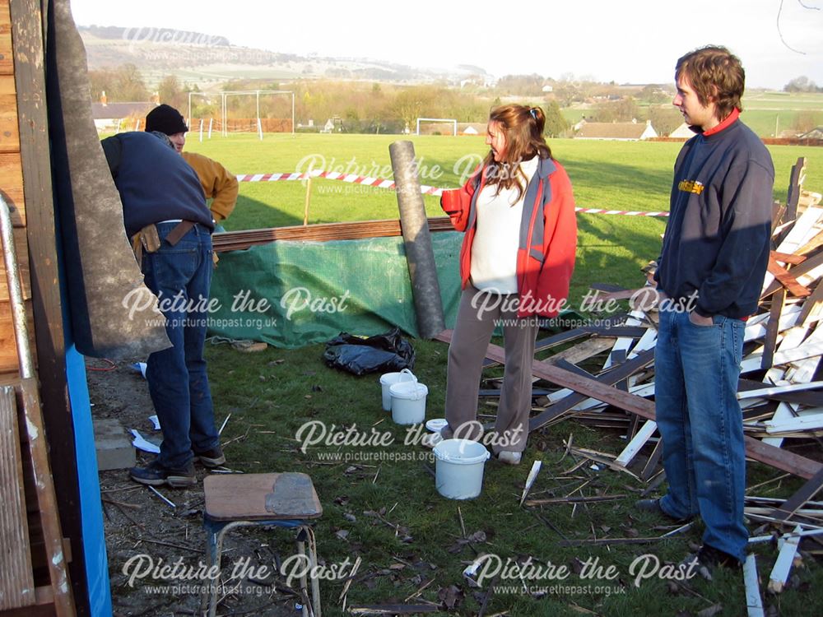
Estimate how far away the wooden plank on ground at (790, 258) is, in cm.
655.9
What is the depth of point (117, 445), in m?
4.574
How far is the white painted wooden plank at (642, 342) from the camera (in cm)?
625.0
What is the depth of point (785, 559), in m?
3.577
